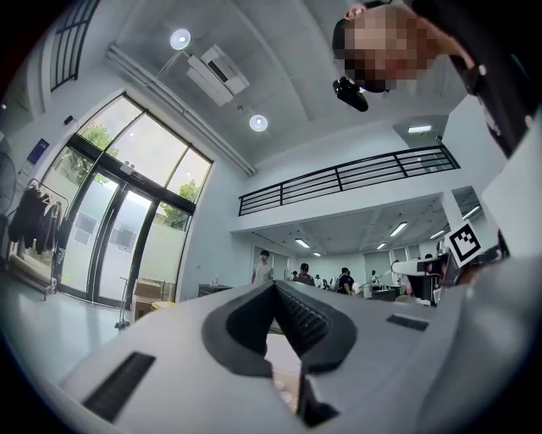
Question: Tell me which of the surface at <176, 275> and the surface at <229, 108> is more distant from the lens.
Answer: surface at <229, 108>

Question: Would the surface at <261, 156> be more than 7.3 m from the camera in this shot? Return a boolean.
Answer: False

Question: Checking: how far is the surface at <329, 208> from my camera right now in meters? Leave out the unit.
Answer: 2.49

